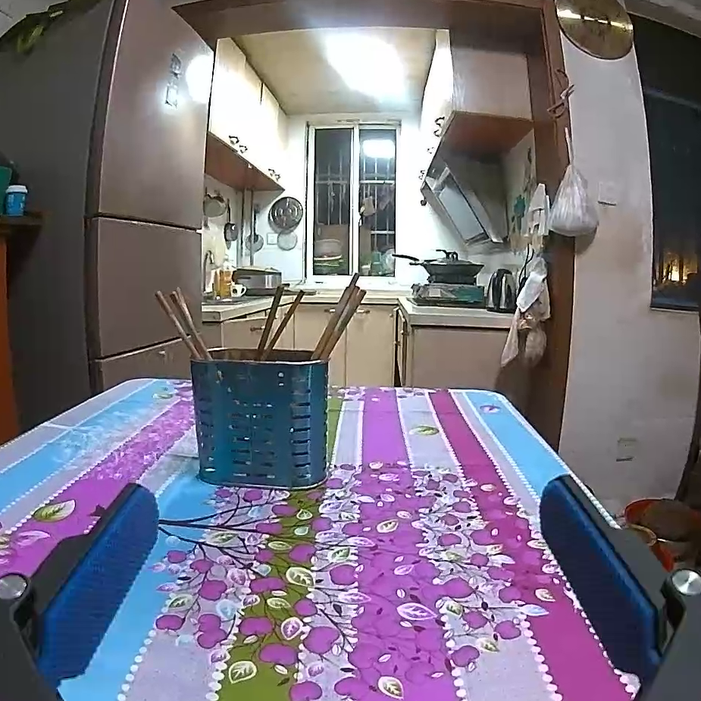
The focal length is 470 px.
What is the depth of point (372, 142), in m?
3.680
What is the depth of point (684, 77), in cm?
140.8
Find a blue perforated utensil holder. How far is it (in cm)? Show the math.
Pixel: (261, 416)
Edges: (196, 418), (326, 419)
Apparent size = √((326 − 196)² + (419 − 418)²) = 130 px
Actual size ≈ 14.2 cm
Depth = focal length × actual size ÷ apparent size = 470 × 14.2 ÷ 130 = 51.3 cm
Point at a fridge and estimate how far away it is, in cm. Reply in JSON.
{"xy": [101, 118], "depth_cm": 92.6}
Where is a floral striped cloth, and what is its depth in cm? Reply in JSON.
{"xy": [378, 648], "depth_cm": 26.1}
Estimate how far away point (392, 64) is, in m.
2.561
